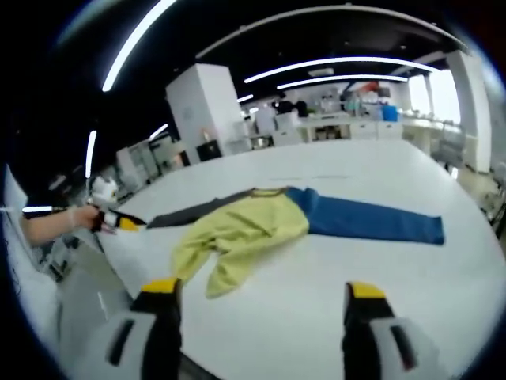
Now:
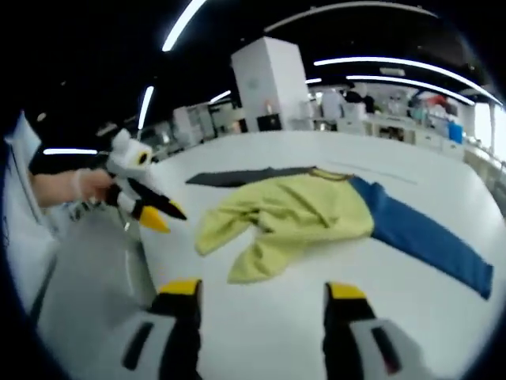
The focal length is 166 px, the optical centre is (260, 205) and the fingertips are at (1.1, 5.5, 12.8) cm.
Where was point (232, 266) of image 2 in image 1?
[206, 286]
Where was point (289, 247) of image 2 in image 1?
[245, 260]
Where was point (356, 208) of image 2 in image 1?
[293, 214]
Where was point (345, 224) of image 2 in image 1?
[284, 230]
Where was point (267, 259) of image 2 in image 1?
[231, 273]
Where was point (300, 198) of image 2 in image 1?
[245, 219]
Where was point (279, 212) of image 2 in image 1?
[231, 235]
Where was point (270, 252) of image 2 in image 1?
[232, 268]
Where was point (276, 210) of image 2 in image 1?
[228, 234]
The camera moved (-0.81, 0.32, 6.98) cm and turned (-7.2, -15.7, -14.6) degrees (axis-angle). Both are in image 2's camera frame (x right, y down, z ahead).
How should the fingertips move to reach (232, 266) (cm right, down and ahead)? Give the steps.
Same point in image 1: (206, 286)
Lens distortion: too large to triangulate
Estimated depth ~ 22.9 cm
Right of the camera ~ -4.1 cm
Down from the camera ~ 9.0 cm
From the fingertips = (right, down, depth) - fingertips = (-4.1, 9.0, 22.9) - (1.1, 5.5, 12.8) = (-5.2, 3.5, 10.1) cm
Between the fingers? no
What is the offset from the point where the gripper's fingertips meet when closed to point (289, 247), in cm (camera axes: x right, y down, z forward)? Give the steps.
Same point in image 1: (245, 260)
Lens distortion: small
With the camera's turn undone = (245, 260) rotated by (7.2, 15.7, 14.6) degrees = (280, 238)
Parallax in x = 280 - 289 = -9 px, too small to triangulate
Estimated depth ~ 22.5 cm
Right of the camera ~ 4.2 cm
Down from the camera ~ 5.9 cm
From the fingertips = (right, down, depth) - fingertips = (4.2, 5.9, 22.5) - (1.1, 5.5, 12.8) = (3.1, 0.4, 9.7) cm
Between the fingers? no
